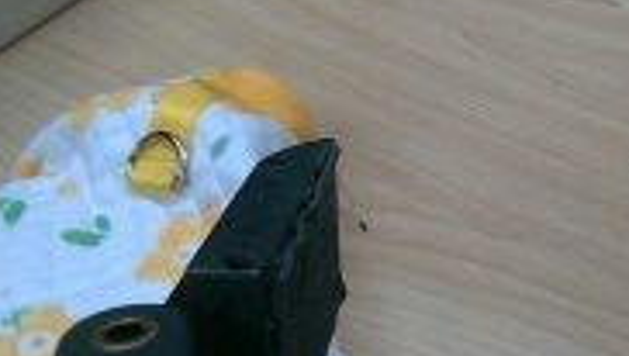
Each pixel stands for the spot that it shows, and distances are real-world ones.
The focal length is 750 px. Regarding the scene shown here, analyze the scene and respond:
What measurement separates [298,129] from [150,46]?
0.508 ft

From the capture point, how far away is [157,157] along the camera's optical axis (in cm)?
24.3

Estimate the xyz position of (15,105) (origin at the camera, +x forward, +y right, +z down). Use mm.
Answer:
(386, -139, -35)

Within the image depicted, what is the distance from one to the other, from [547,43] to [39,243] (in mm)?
219

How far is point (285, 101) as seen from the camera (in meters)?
0.271

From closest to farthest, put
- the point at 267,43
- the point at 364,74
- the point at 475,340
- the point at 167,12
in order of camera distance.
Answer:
the point at 475,340 < the point at 364,74 < the point at 267,43 < the point at 167,12

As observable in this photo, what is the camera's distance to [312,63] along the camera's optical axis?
1.164 ft

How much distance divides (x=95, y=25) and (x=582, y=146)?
0.878 feet

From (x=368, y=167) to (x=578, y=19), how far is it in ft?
0.414

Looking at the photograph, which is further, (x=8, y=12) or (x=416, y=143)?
(x=8, y=12)

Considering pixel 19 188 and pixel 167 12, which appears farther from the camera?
pixel 167 12

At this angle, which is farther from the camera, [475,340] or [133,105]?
[133,105]

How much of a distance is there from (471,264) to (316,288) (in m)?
0.182

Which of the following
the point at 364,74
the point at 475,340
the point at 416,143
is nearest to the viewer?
the point at 475,340

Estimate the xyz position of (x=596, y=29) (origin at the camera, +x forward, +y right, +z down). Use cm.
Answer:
(32.5, 12.8, -6.8)

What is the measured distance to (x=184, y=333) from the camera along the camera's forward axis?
0.071 metres

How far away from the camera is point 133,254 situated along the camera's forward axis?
0.233m

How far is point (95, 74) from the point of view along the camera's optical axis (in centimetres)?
38.8

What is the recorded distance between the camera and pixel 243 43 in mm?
379

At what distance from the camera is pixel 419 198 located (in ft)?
0.931

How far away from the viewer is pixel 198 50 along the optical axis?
384 millimetres

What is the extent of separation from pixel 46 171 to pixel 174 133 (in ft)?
0.191

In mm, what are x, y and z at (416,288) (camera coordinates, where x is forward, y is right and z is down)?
(257, 35, 38)
